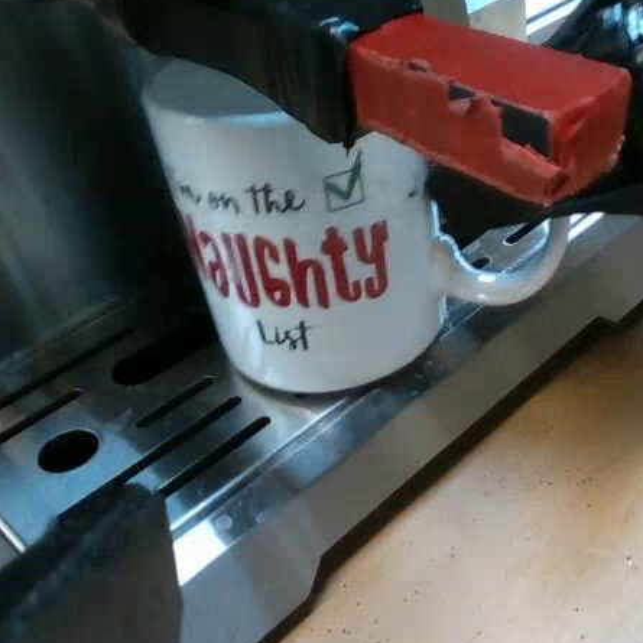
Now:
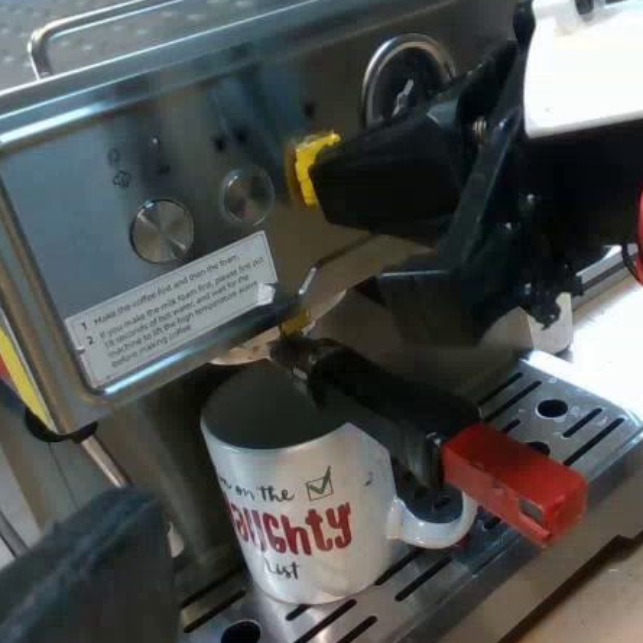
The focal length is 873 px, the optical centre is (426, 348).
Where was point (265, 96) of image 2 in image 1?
out of view
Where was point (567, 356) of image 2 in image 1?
hidden
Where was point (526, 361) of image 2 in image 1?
hidden
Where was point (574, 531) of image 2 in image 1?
[546, 304]
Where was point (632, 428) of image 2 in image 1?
hidden
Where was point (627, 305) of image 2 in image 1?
hidden
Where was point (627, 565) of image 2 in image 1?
[610, 356]
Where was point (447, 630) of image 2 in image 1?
[373, 431]
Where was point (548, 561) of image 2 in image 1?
[511, 343]
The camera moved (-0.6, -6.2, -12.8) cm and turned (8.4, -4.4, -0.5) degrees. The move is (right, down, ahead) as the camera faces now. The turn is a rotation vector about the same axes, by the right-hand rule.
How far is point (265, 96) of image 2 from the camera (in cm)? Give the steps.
Same point in image 1: out of view, so can't triangulate
Estimated depth ≈ 27.4 cm
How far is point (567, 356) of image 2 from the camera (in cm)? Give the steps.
Same point in image 1: hidden, so can't triangulate
Estimated depth ≈ 67.7 cm
